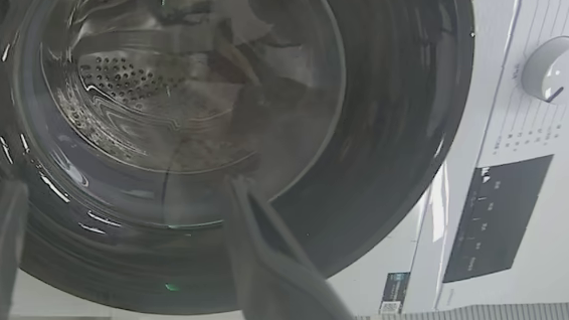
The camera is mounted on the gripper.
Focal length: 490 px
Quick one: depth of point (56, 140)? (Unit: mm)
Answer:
488mm
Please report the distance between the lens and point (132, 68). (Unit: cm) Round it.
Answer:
48cm
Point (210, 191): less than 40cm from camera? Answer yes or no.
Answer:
No
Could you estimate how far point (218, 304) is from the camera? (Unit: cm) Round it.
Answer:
54cm
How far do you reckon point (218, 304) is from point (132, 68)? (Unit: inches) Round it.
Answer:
11in
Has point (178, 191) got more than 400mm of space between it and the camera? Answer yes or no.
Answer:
Yes
